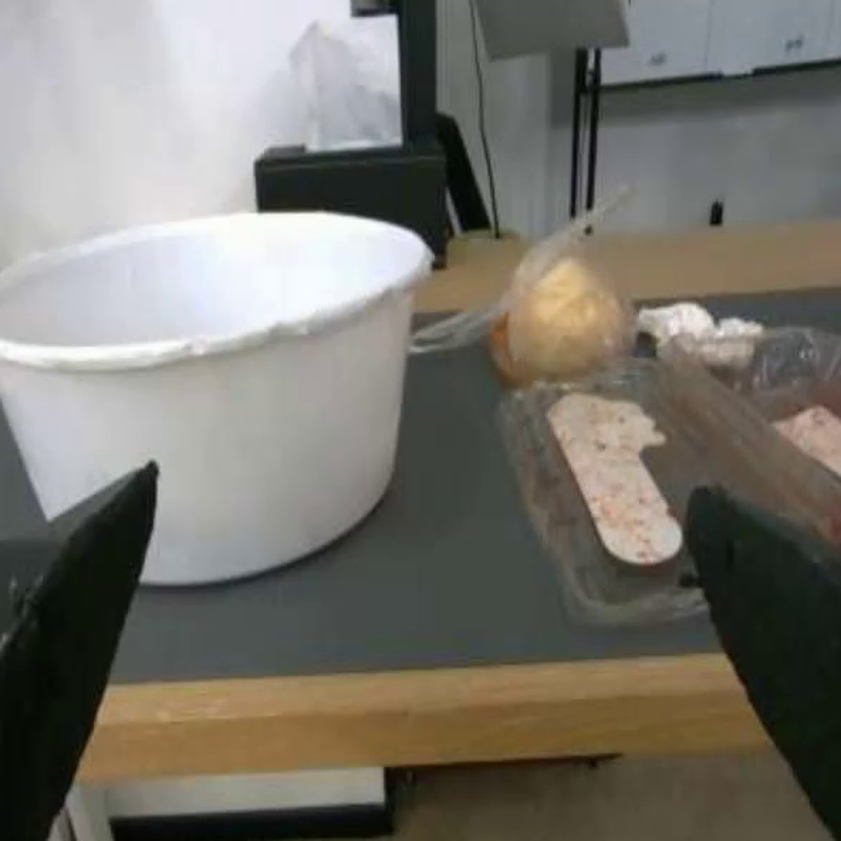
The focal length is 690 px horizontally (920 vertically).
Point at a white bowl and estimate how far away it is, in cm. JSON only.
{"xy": [212, 380], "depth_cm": 26.1}
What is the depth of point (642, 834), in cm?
118.5
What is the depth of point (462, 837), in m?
1.21
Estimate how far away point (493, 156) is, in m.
3.16
